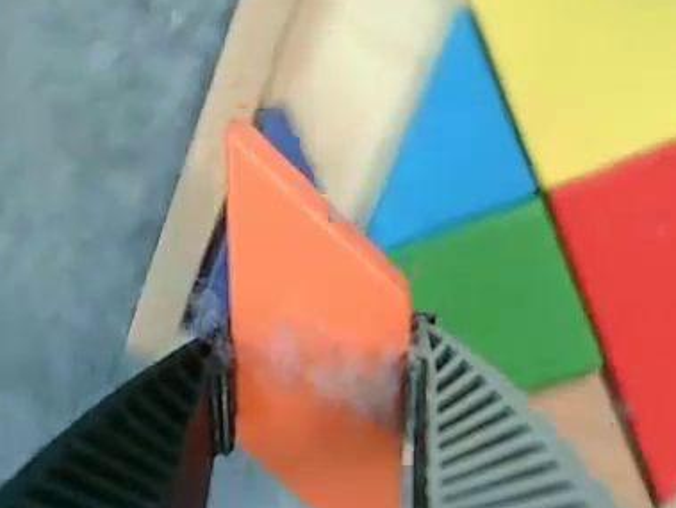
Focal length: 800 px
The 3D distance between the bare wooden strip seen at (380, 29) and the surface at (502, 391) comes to 7 cm.
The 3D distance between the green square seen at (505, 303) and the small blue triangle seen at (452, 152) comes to 3 cm.
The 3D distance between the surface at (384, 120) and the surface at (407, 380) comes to 5 cm.
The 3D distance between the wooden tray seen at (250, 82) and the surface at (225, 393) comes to 6 cm.
